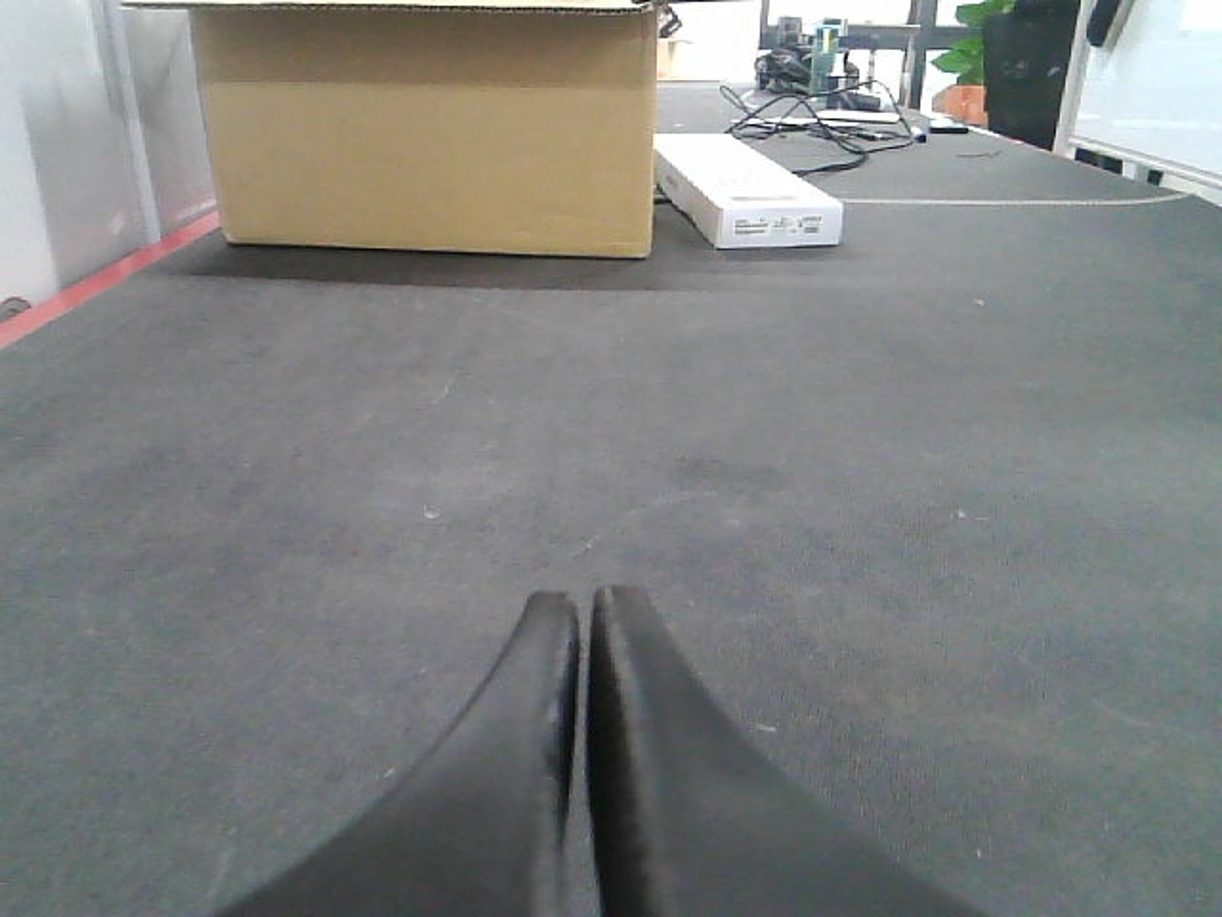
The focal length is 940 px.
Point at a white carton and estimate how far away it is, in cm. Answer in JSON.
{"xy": [747, 191], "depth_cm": 109.5}
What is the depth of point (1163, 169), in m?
1.43
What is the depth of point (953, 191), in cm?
136.8
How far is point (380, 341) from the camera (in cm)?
74.8
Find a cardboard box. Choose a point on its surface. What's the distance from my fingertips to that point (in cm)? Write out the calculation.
Where the fingertips would meet: at (591, 653), depth ≈ 12.0 cm
Cardboard box: at (428, 123), depth ≈ 94.2 cm
Ahead = object depth - fingertip depth = 94.2 - 12.0 = 82.2 cm
Right of the fingertips ≈ -16.0 cm
Down from the fingertips ≈ -32.1 cm
Distance = √(ahead² + right² + down²) = √(82.2² + (-16.0)² + (-32.1)²) = 89.7 cm
